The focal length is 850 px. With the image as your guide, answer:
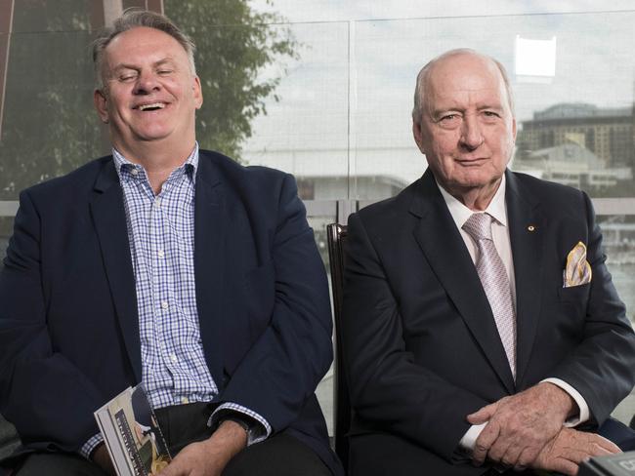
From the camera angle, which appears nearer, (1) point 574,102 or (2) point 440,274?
(2) point 440,274

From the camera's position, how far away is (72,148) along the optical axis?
4184 mm

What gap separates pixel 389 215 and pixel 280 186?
37 centimetres

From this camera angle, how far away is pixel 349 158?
4.00m

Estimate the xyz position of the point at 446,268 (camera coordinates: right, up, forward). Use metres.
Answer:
(0.37, -0.09, 2.41)

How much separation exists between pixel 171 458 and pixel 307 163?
2.04 metres

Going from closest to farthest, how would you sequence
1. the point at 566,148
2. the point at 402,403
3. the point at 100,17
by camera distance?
the point at 402,403, the point at 566,148, the point at 100,17

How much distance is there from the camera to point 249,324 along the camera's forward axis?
2502 millimetres

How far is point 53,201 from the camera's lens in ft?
8.47

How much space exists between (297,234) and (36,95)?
2226 mm

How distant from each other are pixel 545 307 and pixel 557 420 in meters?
0.34

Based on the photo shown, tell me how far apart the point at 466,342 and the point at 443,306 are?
12 cm

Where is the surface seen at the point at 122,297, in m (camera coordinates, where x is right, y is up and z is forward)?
(-0.56, -0.17, 2.44)

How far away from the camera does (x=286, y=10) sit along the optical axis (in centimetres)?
652

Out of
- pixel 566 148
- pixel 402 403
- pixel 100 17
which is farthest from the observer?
pixel 100 17

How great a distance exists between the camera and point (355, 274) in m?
2.53

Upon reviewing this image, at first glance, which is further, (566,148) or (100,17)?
(100,17)

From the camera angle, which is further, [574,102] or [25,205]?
[574,102]

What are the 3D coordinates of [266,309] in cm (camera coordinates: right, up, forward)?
(-15, -21, 251)

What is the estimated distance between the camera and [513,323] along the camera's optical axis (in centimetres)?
241

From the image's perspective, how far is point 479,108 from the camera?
2.47m

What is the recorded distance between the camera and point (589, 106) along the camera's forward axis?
3957 millimetres

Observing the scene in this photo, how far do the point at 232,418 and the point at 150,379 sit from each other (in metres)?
0.29
